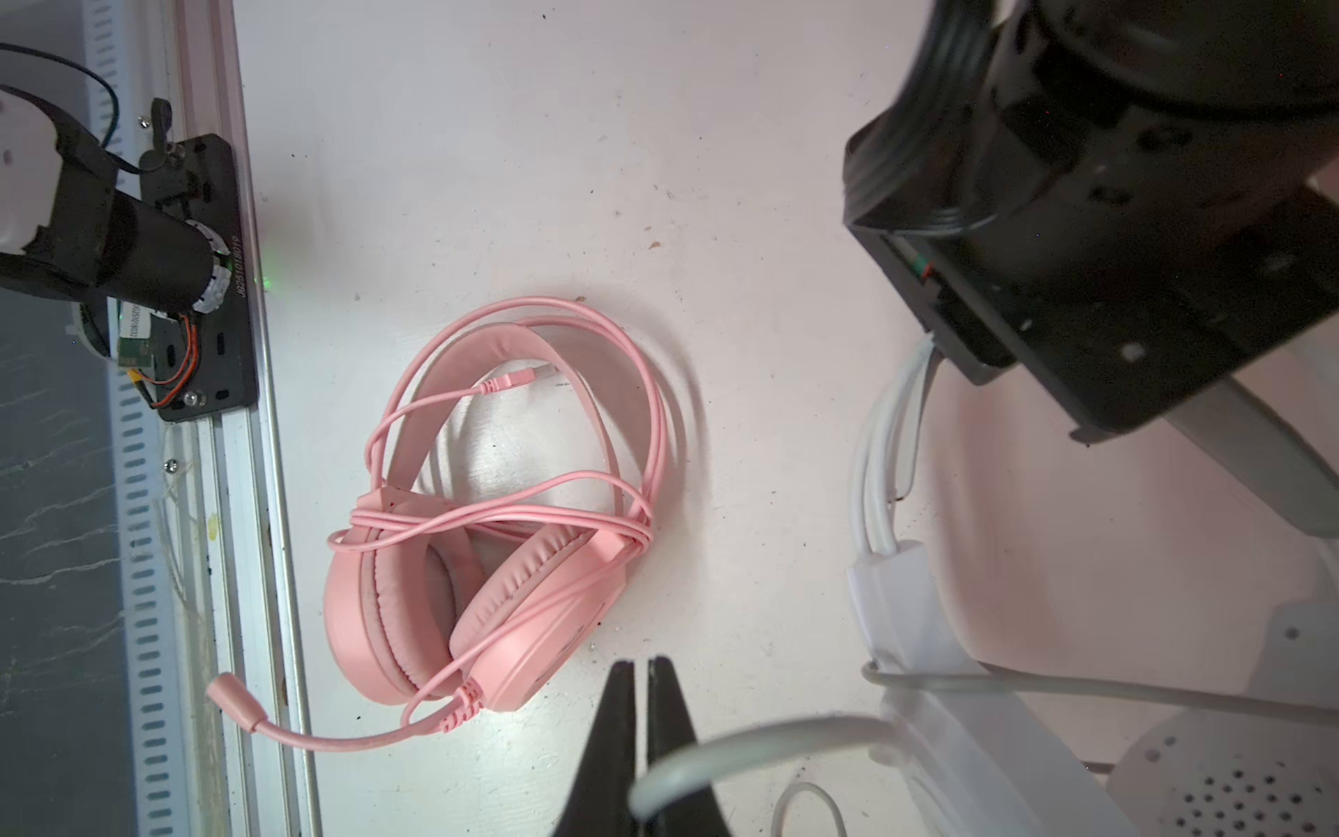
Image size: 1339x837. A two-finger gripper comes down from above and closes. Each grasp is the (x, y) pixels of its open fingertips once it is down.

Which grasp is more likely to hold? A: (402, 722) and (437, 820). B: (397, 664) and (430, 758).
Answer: B

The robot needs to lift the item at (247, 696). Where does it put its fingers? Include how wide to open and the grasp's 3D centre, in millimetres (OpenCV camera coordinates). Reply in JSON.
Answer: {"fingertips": [[334, 734], [351, 673]], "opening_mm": 28, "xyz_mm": [-143, 128, 223]}

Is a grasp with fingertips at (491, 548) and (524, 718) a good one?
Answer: Yes

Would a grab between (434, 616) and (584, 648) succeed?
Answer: No

